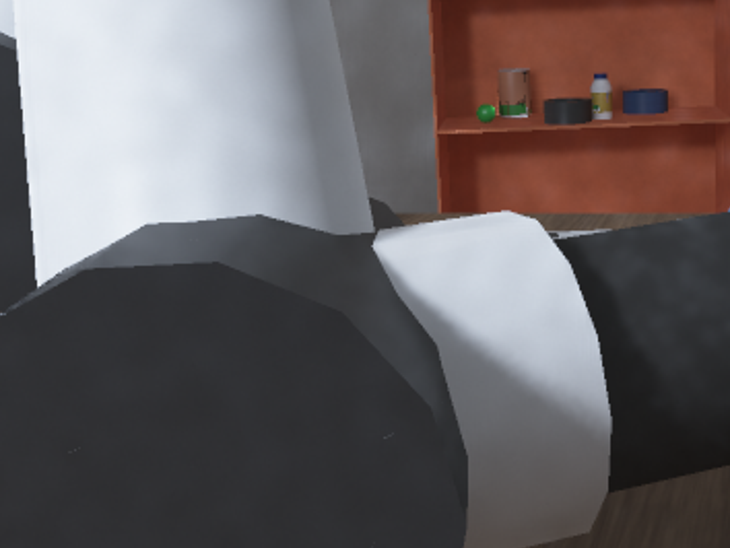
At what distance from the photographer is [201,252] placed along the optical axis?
224 millimetres

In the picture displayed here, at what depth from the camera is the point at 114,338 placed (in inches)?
8.64

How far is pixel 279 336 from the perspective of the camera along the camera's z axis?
217 millimetres

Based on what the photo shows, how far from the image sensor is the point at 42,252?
0.915 feet

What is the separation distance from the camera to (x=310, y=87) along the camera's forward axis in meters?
0.280

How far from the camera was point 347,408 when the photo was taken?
0.219 meters

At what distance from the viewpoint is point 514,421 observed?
256 millimetres

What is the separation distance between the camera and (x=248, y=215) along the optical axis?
0.847ft
